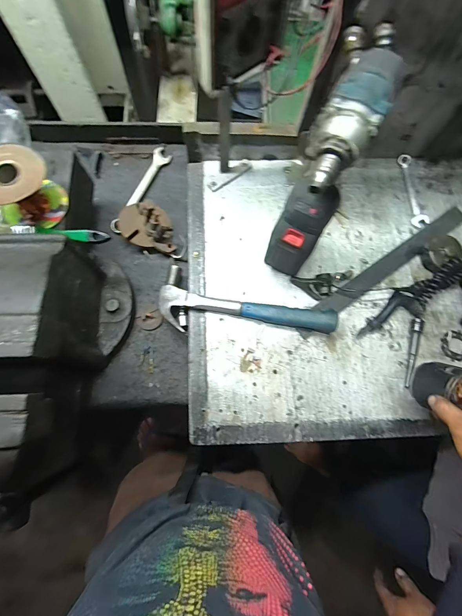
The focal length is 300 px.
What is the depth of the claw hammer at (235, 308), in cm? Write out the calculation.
Edges: (164, 285), (329, 334)
True size parallel to the image plane ≈ 31.9 cm
Apparent size = √((329 − 164)² + (334 − 285)²) = 172 px
Distance = focal length × true size / apparent size = 300 × 31.9 / 172 = 55.6 cm
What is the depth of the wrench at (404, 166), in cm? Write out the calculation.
Edges: (400, 154), (422, 228)
True size parallel to the image plane ≈ 16.5 cm
Apparent size = √((422 − 400)² + (228 − 154)²) = 77 px
Distance = focal length × true size / apparent size = 300 × 16.5 / 77 = 64.3 cm
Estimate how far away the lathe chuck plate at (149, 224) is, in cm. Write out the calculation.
Edges: (117, 228), (173, 228)
True size parallel to the image plane ≈ 11.3 cm
Apparent size = 173 − 117 = 56 px
Distance = focal length × true size / apparent size = 300 × 11.3 / 56 = 60.5 cm
